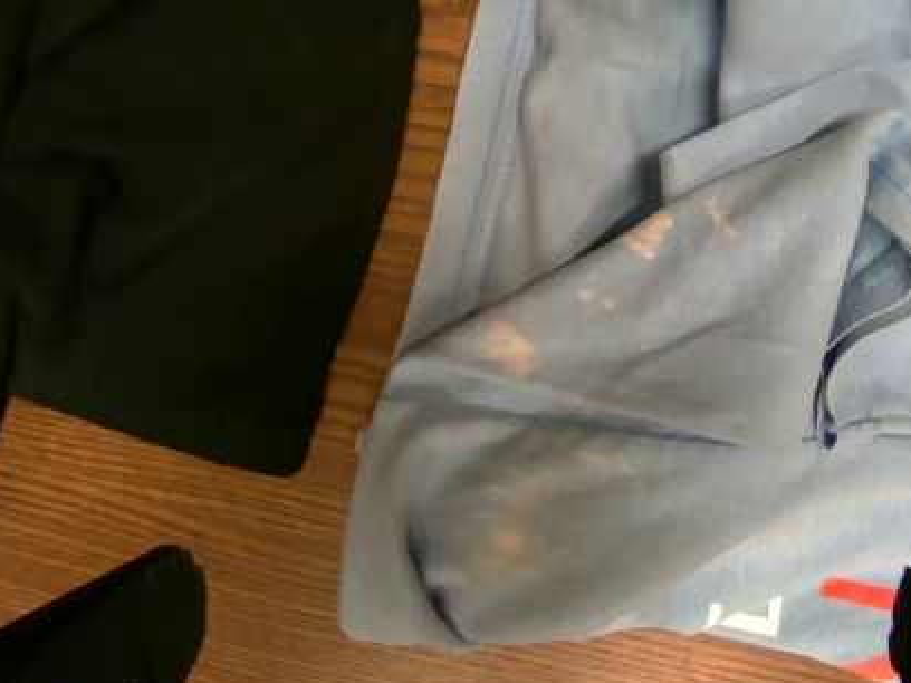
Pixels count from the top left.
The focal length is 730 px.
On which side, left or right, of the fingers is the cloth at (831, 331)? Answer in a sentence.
It's right for the cloth at (831, 331).
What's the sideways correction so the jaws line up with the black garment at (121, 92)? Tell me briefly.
Maybe 0.136 meters left.
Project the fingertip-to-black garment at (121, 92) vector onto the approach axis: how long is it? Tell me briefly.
The black garment at (121, 92): 0.166 meters.
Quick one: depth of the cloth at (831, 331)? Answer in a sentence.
I'd say 0.219 meters.
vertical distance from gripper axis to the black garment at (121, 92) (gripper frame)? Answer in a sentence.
You need 0.041 meters up.
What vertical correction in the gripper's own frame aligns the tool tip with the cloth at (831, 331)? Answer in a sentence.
It's 0.024 meters down in the gripper's frame.
